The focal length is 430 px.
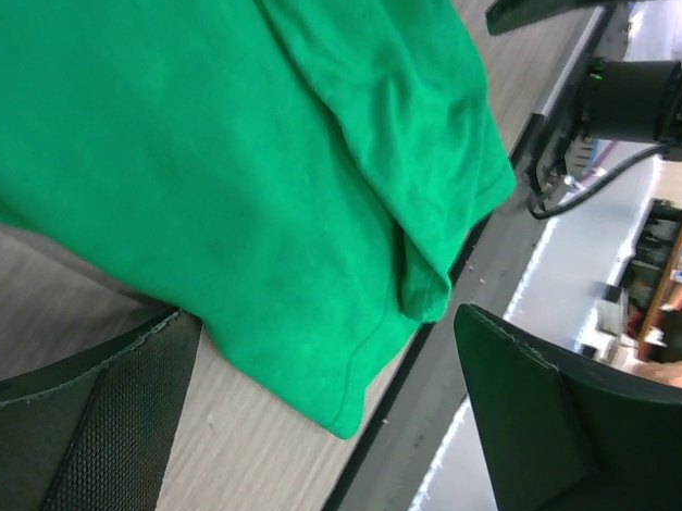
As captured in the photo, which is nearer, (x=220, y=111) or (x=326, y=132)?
(x=220, y=111)

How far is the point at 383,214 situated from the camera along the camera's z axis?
198 mm

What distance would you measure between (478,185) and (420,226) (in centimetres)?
8.7

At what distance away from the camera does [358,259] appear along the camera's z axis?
19.6cm

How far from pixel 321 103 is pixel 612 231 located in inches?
25.26

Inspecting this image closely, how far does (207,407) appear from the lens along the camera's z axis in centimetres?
16.8

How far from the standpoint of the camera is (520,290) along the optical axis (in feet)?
1.310

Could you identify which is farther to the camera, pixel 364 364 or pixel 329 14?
pixel 364 364

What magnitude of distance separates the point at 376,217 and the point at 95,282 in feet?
0.383

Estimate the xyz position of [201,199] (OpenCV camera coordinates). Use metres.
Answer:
(-0.043, -0.017, 0.133)

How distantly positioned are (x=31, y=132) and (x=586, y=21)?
1.318 feet

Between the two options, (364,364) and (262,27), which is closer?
(262,27)

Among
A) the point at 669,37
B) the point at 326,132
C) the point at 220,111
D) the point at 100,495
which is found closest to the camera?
the point at 100,495

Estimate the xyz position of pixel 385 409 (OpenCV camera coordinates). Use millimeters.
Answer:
(29, 100, 277)

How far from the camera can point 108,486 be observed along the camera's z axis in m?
0.087

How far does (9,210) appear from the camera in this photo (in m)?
0.098

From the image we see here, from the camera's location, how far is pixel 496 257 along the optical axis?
0.338 meters

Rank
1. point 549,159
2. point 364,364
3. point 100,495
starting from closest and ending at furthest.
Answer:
point 100,495 < point 364,364 < point 549,159

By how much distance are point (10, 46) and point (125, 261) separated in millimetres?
54

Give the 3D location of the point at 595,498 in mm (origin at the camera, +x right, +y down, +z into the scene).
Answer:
(45, 43, 74)

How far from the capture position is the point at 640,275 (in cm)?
314.3

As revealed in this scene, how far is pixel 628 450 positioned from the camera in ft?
0.208

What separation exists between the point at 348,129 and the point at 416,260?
76mm
